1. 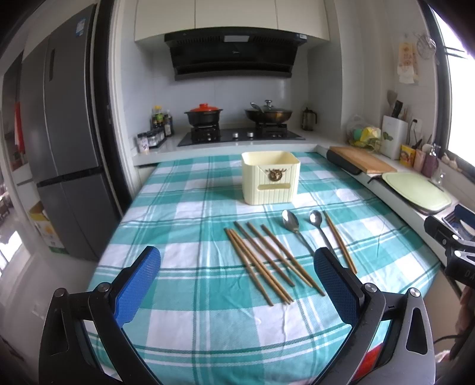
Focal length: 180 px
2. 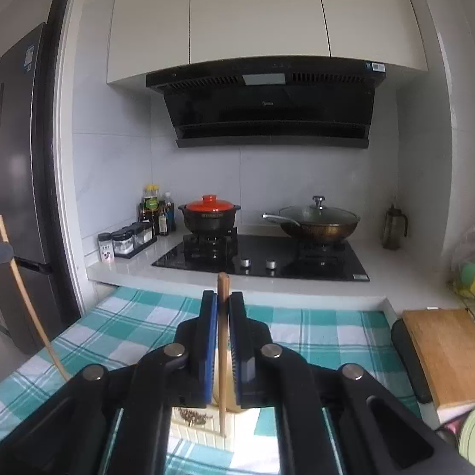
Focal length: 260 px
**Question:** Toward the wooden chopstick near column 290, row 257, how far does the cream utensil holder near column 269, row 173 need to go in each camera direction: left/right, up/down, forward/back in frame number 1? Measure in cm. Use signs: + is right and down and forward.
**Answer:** [+2.4, +19.0, -13.4]

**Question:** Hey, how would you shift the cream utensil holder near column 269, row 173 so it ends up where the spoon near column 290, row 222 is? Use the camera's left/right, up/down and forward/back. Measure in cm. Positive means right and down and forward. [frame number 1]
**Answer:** [+4.6, +12.9, -4.9]

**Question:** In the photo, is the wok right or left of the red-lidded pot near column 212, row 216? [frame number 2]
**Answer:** right

